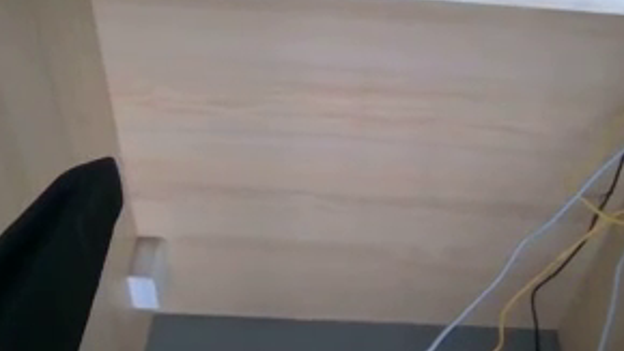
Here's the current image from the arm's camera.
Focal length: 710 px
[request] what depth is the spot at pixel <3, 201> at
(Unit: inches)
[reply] 26.0 inches
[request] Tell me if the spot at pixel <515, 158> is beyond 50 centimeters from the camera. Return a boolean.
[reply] True
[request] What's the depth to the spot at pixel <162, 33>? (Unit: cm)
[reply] 90.8 centimeters
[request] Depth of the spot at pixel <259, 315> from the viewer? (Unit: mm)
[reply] 1307 millimeters
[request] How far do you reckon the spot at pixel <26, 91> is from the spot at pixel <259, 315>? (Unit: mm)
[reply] 718 millimeters
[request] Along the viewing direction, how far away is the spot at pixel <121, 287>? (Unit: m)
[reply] 1.062 meters
